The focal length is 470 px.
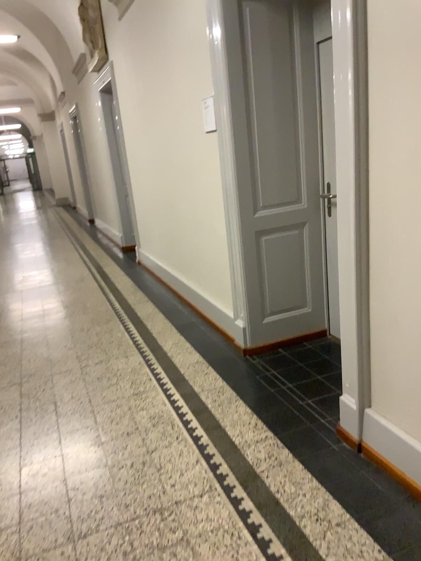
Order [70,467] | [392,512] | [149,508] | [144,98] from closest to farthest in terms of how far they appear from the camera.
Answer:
1. [392,512]
2. [149,508]
3. [70,467]
4. [144,98]

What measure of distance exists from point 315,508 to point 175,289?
3.12m

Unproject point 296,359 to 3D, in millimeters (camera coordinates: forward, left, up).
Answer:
(3135, -581, -571)

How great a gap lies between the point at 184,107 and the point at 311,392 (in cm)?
231

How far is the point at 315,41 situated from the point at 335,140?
4.44ft

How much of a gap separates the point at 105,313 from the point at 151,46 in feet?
8.14

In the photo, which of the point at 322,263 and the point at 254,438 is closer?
the point at 254,438

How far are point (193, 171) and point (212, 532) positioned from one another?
2640mm

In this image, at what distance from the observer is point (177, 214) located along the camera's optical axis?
14.2 feet

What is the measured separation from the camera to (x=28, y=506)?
2.03 m

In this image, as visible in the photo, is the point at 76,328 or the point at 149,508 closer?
the point at 149,508

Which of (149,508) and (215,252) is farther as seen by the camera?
(215,252)

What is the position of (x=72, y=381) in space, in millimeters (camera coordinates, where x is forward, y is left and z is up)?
(3139, 922, -719)

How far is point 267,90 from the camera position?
2889mm

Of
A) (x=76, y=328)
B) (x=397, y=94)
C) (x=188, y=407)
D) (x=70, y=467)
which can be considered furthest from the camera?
(x=76, y=328)

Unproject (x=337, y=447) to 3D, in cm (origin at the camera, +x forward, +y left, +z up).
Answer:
(218, -60, -81)

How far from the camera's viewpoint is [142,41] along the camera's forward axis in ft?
14.5

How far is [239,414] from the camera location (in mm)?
2549

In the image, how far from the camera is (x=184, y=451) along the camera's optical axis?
2.28 metres

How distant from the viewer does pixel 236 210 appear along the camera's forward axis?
2984 mm

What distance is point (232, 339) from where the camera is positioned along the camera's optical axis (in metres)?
3.43

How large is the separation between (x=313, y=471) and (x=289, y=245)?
1570 mm

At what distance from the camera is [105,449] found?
7.75 ft
